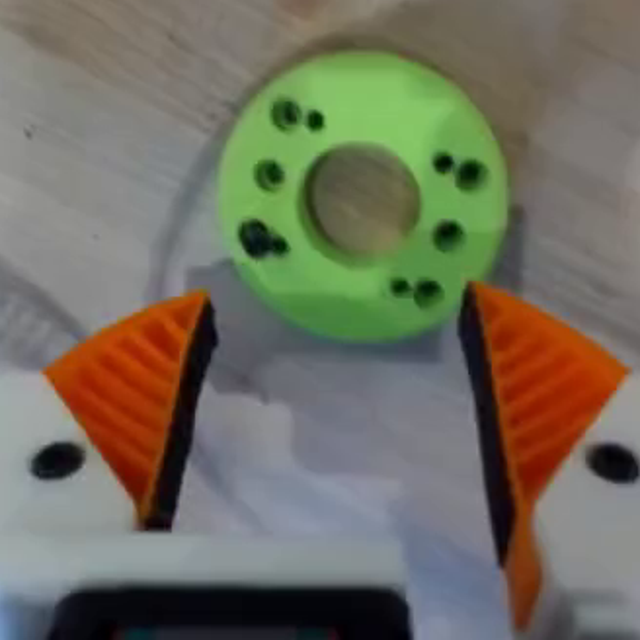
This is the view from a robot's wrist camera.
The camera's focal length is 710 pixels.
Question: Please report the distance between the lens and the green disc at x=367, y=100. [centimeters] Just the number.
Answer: 21.0

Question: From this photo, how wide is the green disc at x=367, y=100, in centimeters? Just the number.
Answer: 8.8

